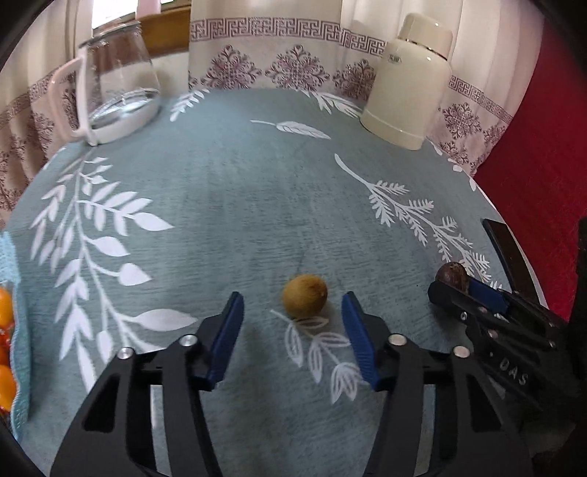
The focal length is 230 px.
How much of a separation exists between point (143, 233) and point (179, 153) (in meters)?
0.116

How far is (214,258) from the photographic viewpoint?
0.152m

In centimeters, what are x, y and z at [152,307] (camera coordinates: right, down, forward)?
(-9.0, 4.4, 12.2)

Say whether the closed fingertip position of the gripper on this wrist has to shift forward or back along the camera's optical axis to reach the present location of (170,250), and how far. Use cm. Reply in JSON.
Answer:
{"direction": "forward", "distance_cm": 1.9}

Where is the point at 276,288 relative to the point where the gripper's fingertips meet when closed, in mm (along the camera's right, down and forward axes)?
(-9, -3, 15)

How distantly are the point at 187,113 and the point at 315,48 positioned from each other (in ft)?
1.055

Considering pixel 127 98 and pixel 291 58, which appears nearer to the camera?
pixel 127 98

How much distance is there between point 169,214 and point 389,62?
0.365m

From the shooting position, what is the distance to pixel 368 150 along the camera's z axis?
0.279 meters

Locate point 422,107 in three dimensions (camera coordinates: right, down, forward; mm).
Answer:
(208, -210, 267)

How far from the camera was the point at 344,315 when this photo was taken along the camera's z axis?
0.111 metres

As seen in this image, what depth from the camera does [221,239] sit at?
162 mm

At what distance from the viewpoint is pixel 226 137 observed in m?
0.250

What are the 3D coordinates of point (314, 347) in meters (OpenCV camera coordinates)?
(0.014, 0.064, 0.124)

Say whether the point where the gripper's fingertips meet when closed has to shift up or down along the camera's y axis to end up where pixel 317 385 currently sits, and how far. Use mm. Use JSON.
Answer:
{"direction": "down", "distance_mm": 48}

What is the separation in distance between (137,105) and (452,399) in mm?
446

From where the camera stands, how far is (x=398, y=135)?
1.013 ft

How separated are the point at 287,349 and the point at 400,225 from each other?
0.150 metres

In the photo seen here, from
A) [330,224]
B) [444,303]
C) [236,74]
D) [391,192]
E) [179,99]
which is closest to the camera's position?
[444,303]

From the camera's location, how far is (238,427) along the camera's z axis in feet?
0.288

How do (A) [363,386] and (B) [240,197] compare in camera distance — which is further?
(B) [240,197]

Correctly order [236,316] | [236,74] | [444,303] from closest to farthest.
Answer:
[236,316] → [444,303] → [236,74]

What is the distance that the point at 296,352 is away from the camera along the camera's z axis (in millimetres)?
121

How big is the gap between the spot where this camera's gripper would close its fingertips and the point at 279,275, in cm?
2.5

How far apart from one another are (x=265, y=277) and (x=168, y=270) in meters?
0.069

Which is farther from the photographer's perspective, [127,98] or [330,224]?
[127,98]

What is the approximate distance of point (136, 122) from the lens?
0.830 ft
